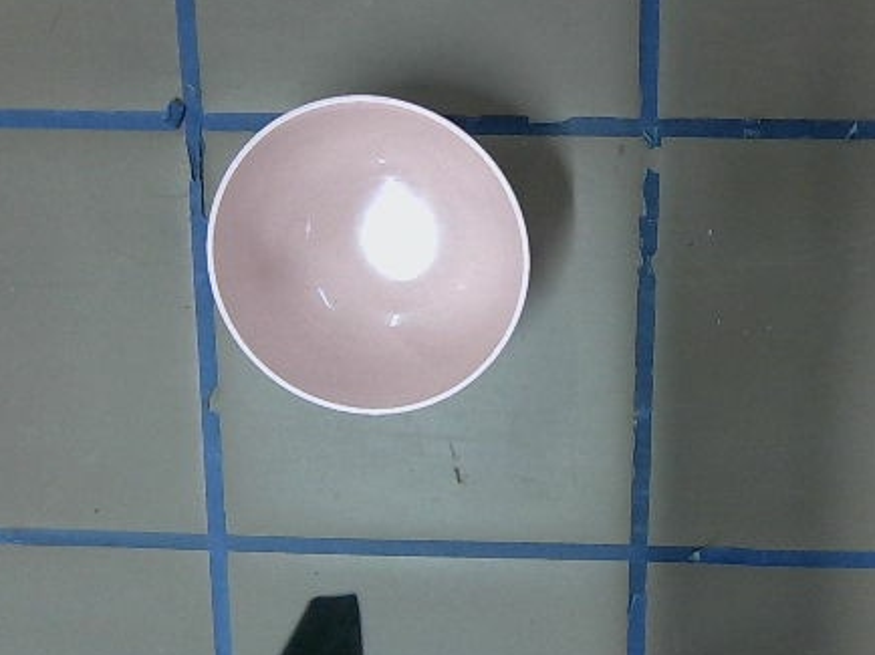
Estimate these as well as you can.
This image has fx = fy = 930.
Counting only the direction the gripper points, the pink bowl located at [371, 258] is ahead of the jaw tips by 34.1 cm.
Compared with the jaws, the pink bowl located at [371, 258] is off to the left.
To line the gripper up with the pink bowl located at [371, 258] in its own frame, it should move 11.7 cm left and 3.4 cm up.
